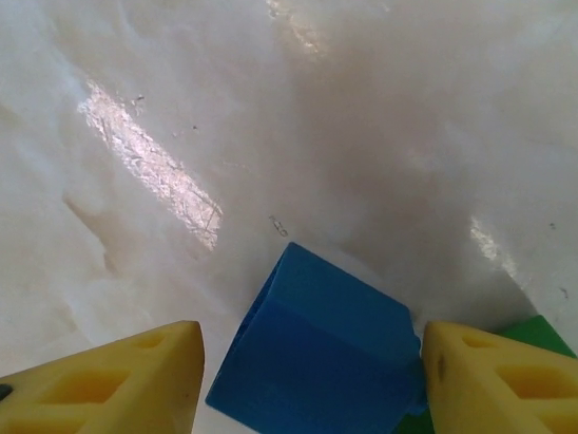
Query: Scanning the picture right to left like Arabic text, which would you reach first, the green brick @ (542, 335) or the blue brick @ (321, 356)?
(1) the green brick (2) the blue brick
Result: 1
Query: Which side of the blue brick @ (321, 356), left or right from the camera's view, can a gripper come in from sideways with no risk of bumping the green brick @ (542, 335)?
(1) right (2) left
Result: 2
